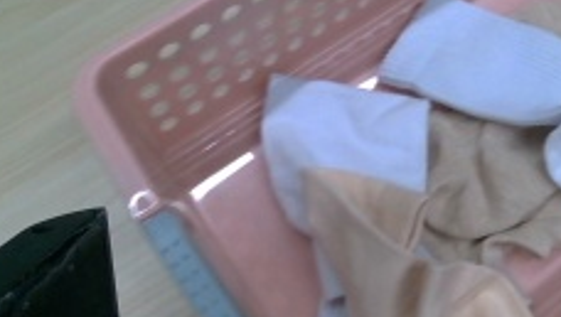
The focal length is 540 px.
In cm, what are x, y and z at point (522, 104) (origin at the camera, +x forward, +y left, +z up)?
(25.9, -12.1, 2.7)

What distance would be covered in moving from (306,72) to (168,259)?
144 millimetres

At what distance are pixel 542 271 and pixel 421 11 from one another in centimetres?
15.2

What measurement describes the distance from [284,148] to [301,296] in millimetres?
72

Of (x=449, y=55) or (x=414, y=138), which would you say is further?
(x=449, y=55)

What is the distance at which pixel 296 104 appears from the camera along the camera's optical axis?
0.889 ft

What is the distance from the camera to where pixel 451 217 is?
0.247 meters

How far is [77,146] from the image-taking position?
29.0 centimetres

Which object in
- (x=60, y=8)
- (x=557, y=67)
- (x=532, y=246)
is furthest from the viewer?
(x=60, y=8)

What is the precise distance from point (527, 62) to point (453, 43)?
4.0cm

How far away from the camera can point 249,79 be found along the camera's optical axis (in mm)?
277

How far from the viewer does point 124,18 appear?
31.7cm

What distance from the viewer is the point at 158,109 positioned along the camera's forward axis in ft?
0.821

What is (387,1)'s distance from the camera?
0.975 feet

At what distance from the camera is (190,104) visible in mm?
262

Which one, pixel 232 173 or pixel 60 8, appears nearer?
pixel 232 173

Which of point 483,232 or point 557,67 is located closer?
point 483,232

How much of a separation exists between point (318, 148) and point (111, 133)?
0.101 metres

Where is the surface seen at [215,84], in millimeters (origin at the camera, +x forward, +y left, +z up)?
(262, 30, 35)

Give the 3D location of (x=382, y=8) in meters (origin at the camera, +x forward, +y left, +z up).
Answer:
(0.298, -0.057, 0.083)

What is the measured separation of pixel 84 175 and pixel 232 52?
0.103m

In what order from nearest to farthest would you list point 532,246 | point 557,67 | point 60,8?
point 532,246
point 557,67
point 60,8

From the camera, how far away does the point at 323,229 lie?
8.85 inches
